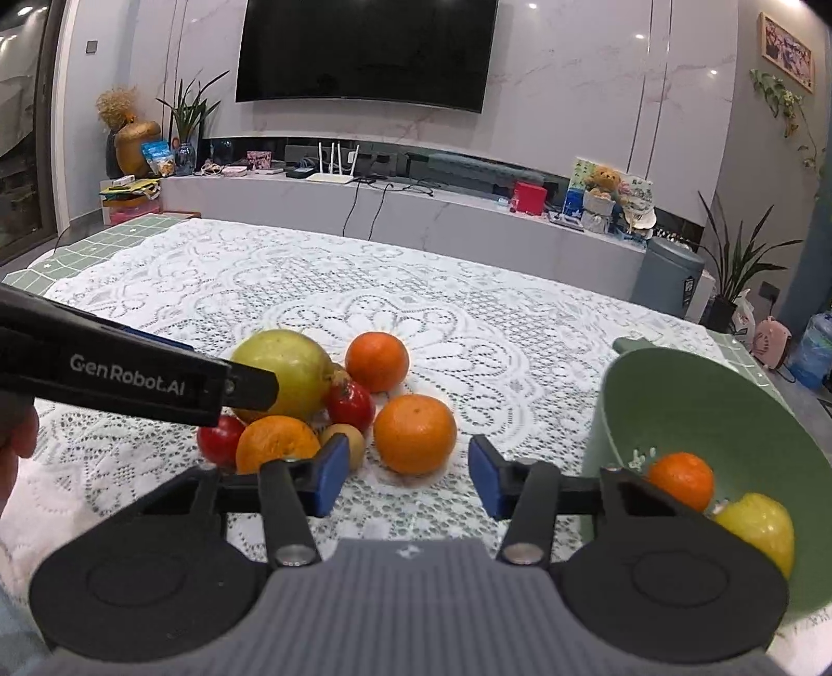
Would someone who claims the green bowl located at (x=665, y=400) lies right of the image centre be mistaken?
1) yes 2) no

2

To reach the grey bin located at (x=671, y=268) from the image centre, should the gripper move away from or towards the image's left edge?
1) away from 2) towards

1

If the red fruit located at (x=218, y=442) were nudged slightly rightward in the image, would it get farther sideways from the orange located at (x=414, y=430)?
1) no 2) yes

1

The grey bin located at (x=671, y=268) should sit in the middle of the final image. Trimming is not allowed, only adding canvas: which side, left or right?
1) left 2) right

2

Suppose the orange located at (x=414, y=430) slid a tiny bit left within the picture. Would its on-screen distance from the red fruit located at (x=218, y=442) grow?
1) yes 2) no

2

